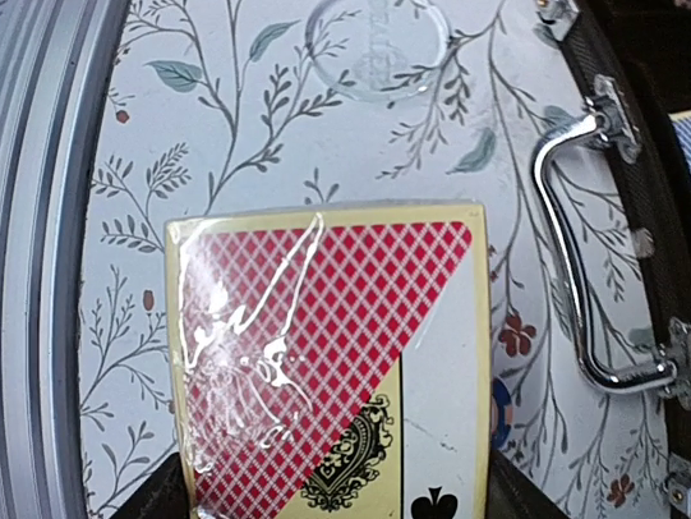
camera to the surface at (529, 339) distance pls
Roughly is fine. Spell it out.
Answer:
fifteen centimetres
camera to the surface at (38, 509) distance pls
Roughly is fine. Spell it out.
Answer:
sixteen centimetres
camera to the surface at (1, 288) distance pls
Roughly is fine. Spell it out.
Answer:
seventeen centimetres
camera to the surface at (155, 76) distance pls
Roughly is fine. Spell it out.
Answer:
eighteen centimetres
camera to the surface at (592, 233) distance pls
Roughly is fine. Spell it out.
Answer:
sixteen centimetres
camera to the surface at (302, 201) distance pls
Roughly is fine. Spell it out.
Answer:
seventeen centimetres
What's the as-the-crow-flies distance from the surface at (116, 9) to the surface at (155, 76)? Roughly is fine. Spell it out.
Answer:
six centimetres
